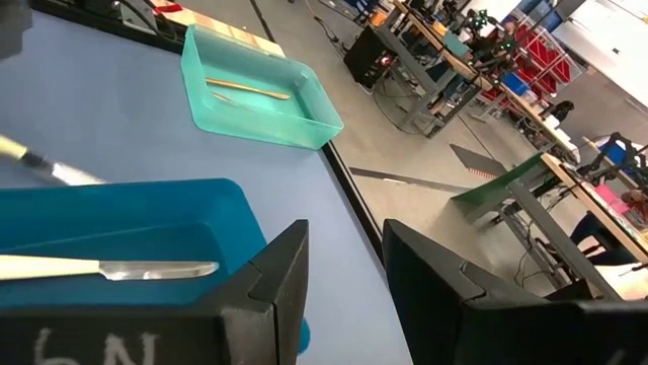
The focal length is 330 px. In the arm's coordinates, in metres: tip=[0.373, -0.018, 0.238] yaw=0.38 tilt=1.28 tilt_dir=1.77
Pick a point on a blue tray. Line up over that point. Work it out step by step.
Blue tray: at (120, 219)
Spot straight below the gripper: below the image
Error right in the image ≈ -0.100 m
Error up in the image ≈ 0.144 m
Image right, in the arm's axes = (cos(yaw), sin(yaw)) = (cos(0.38), sin(0.38)) = (0.929, 0.371)
Image up, in the arm's axes = (-sin(yaw), cos(yaw)) = (-0.371, 0.929)
Move = error right · image right + error up · image up = -0.100 · (0.929, 0.371) + 0.144 · (-0.371, 0.929) = (-0.146, 0.097) m
Target = tip + move = (0.373, -0.018) + (-0.146, 0.097) = (0.227, 0.079) m
Length of the move = √((-0.146)² + 0.097²) = 0.175 m
Lined up already (within 0.02 m)? 0.175 ≥ 0.02, so no
